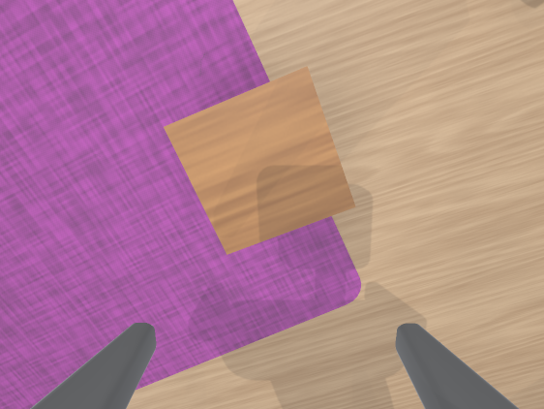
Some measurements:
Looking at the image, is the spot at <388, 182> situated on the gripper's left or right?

right

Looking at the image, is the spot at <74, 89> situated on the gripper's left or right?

left

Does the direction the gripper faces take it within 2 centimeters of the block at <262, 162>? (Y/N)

N

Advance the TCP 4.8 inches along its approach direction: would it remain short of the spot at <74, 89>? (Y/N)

N

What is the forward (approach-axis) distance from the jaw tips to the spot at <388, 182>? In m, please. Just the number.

0.06

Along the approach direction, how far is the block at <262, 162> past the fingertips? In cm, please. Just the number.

2

